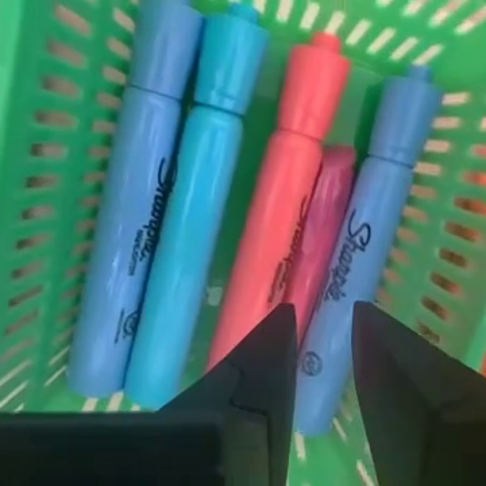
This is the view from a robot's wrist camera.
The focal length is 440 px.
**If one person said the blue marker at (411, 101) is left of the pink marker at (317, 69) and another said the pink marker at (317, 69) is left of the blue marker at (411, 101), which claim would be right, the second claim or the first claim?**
the second claim

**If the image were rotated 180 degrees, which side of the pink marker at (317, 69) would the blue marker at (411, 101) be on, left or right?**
left

